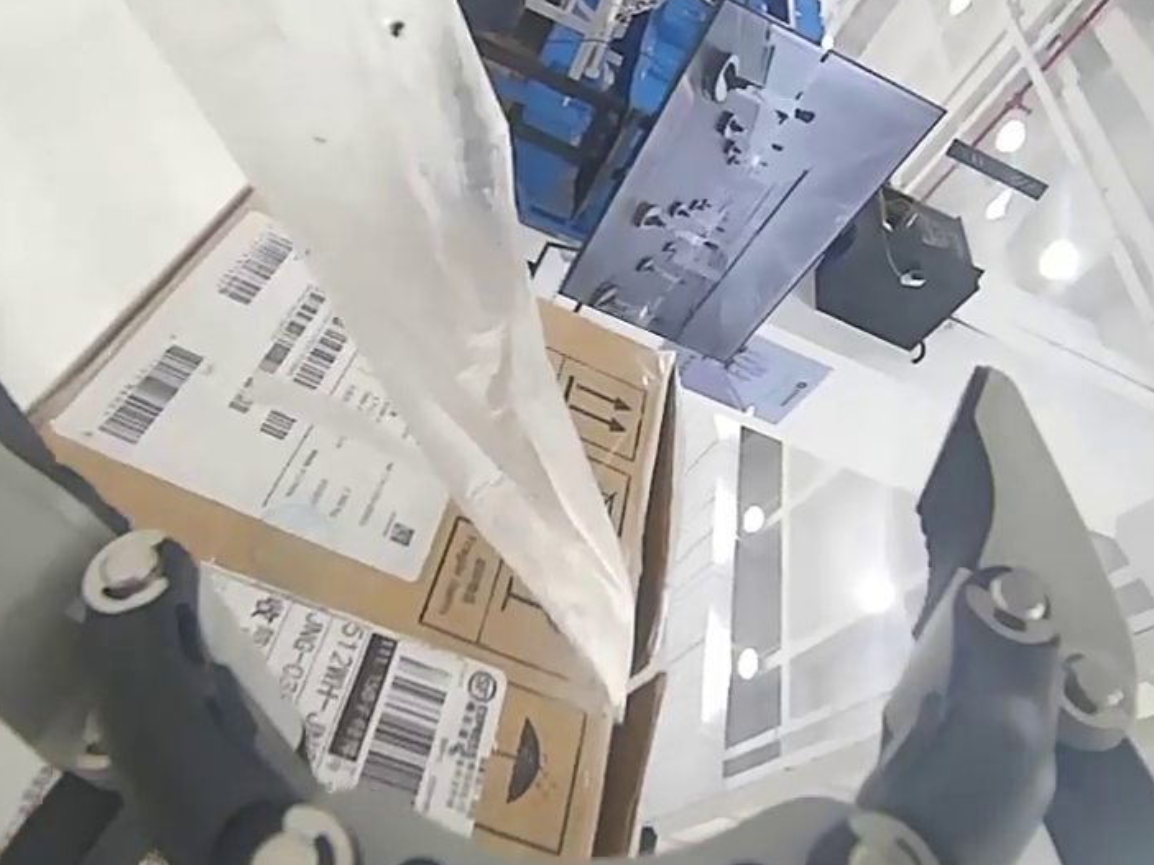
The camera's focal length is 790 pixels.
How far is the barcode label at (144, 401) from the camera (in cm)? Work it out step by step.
Real span ≈ 2.9 cm
Edge pixels: (115, 436), (188, 351)
Span in the image = √((188 - 115)² + (436 - 351)²) = 112 px
Distance = focal length · real span / span in the image = 790 · 2.9 / 112 = 20.5 cm
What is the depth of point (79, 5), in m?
0.140
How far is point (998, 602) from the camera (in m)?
0.078
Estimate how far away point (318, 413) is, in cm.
21.9
